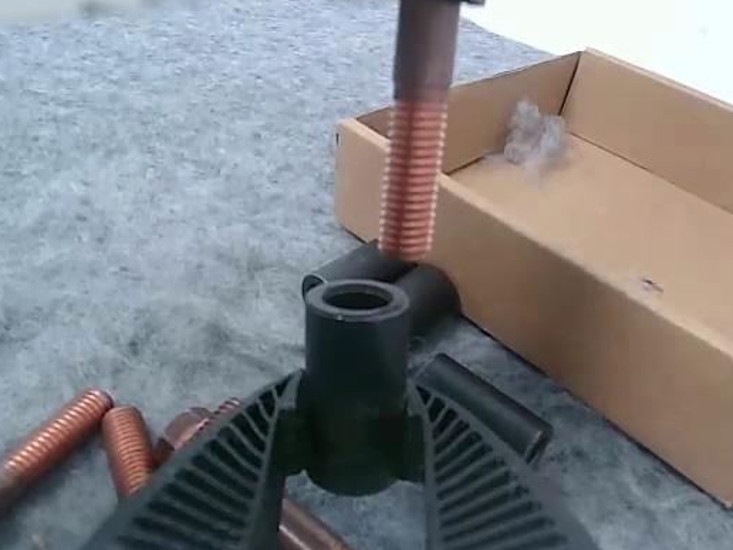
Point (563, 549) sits 8 centimetres from the camera.
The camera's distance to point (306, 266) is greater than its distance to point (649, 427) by 5 centimetres.
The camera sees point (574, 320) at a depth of 17 centimetres.
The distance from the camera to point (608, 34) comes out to 39 centimetres.
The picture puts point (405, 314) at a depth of 11 centimetres.
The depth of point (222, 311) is 20 centimetres.
